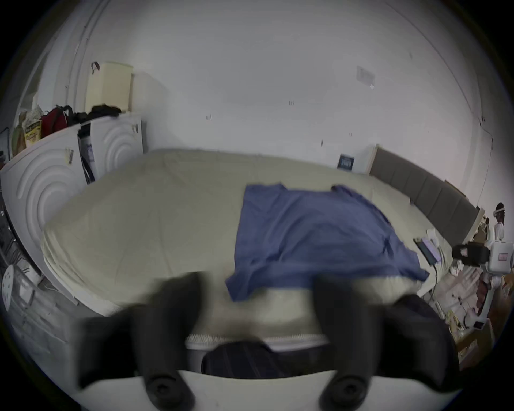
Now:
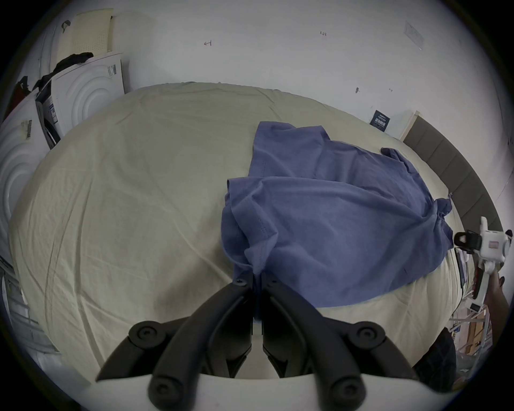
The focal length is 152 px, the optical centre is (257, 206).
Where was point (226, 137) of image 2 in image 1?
[231, 193]
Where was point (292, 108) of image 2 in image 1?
[268, 170]
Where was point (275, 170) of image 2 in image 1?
[254, 206]
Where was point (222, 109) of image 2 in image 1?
[226, 176]
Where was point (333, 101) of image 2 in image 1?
[303, 155]
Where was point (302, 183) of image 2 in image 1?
[265, 209]
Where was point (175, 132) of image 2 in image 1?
[204, 189]
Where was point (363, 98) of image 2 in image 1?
[327, 147]
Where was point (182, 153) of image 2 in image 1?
[212, 200]
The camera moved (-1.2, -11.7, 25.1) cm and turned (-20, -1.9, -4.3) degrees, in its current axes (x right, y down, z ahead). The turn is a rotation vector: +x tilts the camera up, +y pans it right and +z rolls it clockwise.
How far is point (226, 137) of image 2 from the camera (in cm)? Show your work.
In image 1: (231, 193)
Lens distortion: too large to triangulate
Estimated depth ~ 24.3 cm
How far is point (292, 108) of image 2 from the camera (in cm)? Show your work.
In image 1: (268, 170)
Lens distortion: too large to triangulate
Estimated depth ~ 45.1 cm
